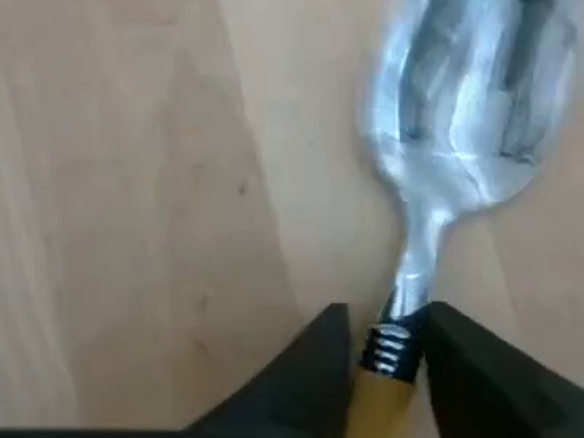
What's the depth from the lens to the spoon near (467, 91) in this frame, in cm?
11
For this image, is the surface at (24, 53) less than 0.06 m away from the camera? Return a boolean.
False
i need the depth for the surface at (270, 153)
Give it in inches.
4
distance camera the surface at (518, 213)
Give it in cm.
10
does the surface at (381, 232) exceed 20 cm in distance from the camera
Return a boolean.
False
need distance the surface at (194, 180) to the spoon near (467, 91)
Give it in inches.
2
